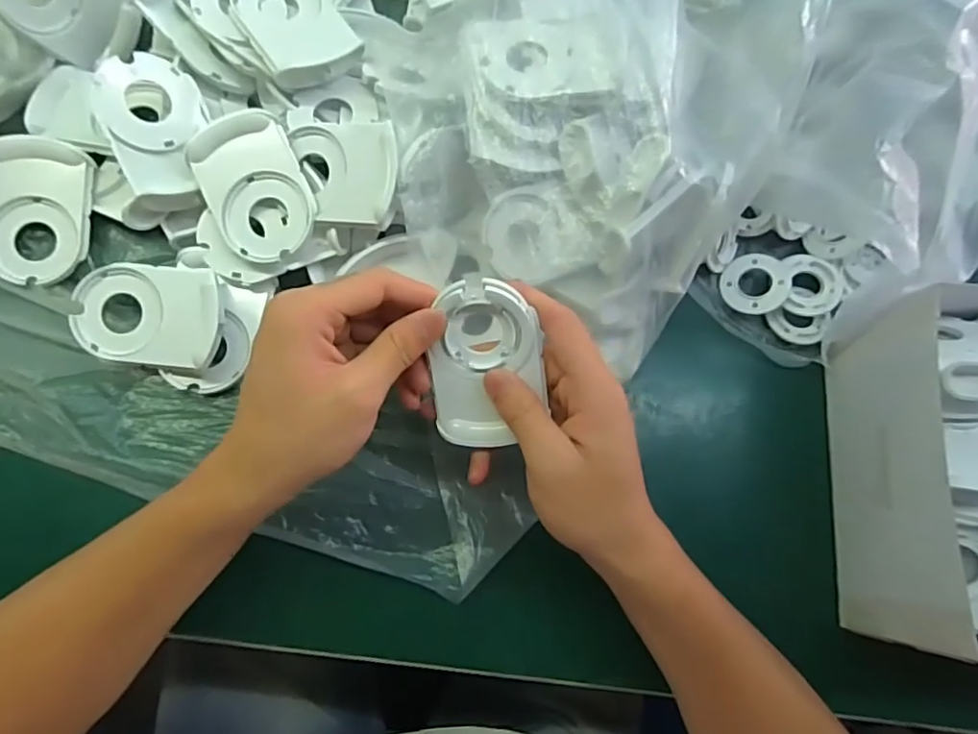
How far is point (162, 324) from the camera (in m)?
0.327
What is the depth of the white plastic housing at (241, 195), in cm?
34.0
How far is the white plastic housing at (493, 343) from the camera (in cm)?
29.2
